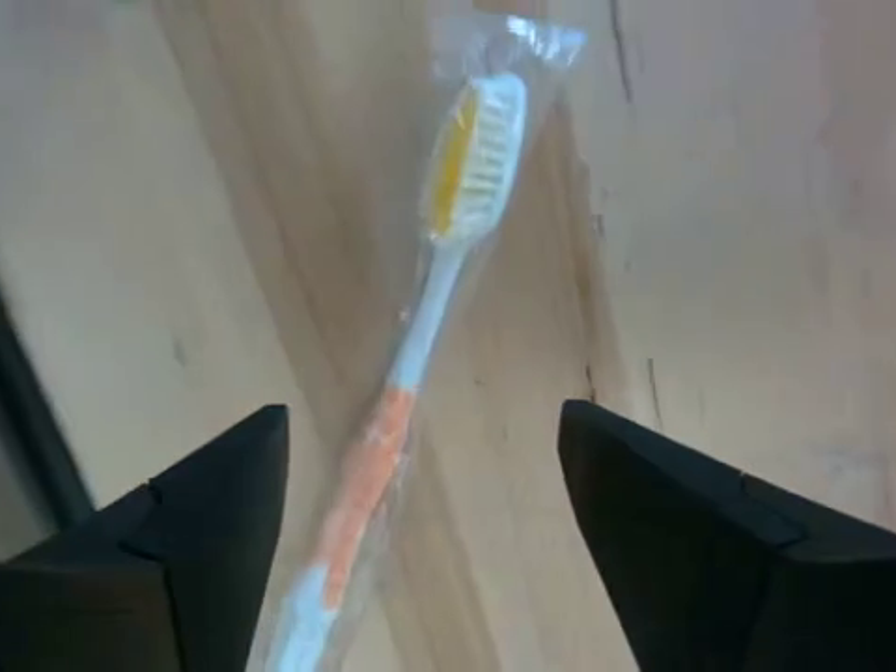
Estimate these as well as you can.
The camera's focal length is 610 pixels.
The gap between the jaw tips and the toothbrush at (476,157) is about 5.1 centimetres.
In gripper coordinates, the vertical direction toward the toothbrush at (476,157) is up.
